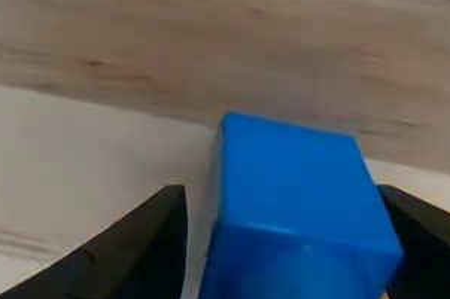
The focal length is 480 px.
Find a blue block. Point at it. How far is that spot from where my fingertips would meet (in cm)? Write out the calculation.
Where the fingertips would meet: pixel (285, 203), depth: about 10.9 cm
Blue block: pixel (304, 256), depth: about 7.9 cm
Ahead = object depth - fingertip depth = 7.9 - 10.9 = -3.0 cm
Right of the fingertips: about 0.0 cm
Down from the fingertips: about 0.4 cm
Total distance = sqrt(ahead^2 + right^2 + down^2) = sqrt((-3.0)^2 + 0.0^2 + 0.4^2) = 3.0 cm
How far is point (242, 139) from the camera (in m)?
0.10
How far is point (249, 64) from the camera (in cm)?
10.7
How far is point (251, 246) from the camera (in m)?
0.08
